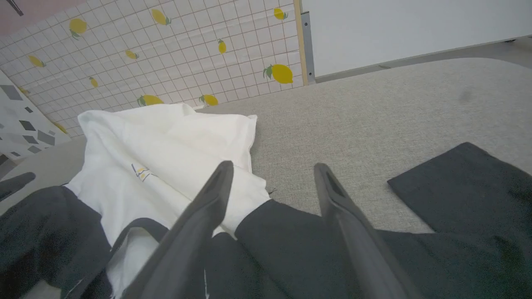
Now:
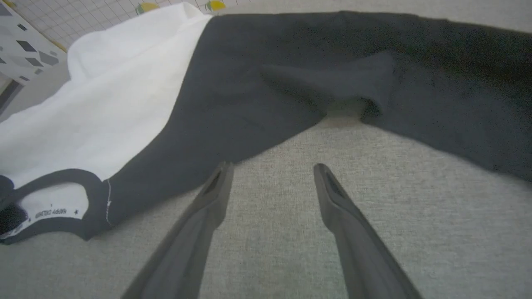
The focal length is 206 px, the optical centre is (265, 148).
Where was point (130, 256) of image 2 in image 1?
out of view
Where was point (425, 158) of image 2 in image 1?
hidden
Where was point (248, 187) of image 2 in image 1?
hidden
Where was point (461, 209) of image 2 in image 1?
hidden
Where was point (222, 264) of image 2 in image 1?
out of view
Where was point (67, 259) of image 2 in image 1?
out of view
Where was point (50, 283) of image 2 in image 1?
out of view
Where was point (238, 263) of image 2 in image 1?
out of view
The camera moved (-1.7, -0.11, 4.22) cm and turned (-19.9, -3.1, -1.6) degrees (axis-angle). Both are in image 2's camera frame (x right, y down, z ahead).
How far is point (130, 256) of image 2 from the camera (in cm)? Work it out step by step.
Same point in image 1: out of view, so can't triangulate
Depth ≈ 14.7 cm
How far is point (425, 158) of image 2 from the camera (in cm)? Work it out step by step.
Same point in image 1: hidden, so can't triangulate
Depth ≈ 13.1 cm
